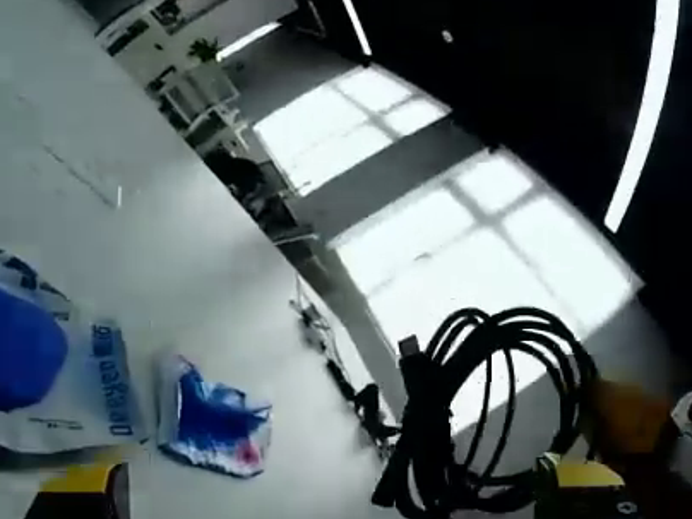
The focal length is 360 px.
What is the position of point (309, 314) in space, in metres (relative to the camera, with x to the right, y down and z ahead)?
(-0.109, 0.163, 1.069)

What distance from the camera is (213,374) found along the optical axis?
0.365 meters

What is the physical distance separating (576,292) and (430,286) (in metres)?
1.021

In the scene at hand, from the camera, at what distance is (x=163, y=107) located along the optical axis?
2.607 meters

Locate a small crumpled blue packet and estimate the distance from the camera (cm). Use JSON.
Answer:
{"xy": [214, 420], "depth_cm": 27.9}

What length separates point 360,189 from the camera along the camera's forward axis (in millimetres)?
3051

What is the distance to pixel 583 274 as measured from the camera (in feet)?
6.832

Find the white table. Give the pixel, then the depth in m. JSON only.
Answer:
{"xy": [47, 112], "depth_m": 0.293}

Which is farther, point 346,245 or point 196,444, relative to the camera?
point 346,245

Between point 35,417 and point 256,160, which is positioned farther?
point 256,160

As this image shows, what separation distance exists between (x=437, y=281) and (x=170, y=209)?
6.995 feet

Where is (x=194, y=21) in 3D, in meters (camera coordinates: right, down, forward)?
(-1.953, -3.362, 3.874)

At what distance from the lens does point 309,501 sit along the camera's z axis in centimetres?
36.6

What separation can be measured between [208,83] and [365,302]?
2.255 m

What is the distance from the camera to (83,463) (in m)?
0.142

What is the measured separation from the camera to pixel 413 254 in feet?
8.595

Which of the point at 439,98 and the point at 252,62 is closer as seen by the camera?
the point at 439,98

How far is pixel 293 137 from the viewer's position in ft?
12.418

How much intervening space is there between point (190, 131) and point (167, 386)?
314.7 centimetres
